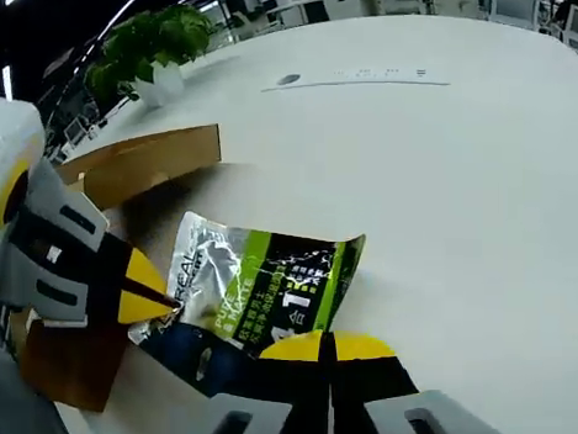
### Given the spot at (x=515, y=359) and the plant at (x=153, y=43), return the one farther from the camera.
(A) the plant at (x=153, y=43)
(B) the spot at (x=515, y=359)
A

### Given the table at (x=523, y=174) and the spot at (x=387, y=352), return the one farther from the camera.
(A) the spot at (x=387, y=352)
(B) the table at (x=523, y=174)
B

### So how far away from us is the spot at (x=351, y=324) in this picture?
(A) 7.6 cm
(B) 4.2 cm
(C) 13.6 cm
C

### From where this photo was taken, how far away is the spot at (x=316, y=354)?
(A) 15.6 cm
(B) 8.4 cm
B

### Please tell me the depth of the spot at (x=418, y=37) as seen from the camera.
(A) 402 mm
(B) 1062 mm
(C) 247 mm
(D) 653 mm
A

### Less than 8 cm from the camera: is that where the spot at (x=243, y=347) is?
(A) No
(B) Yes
A

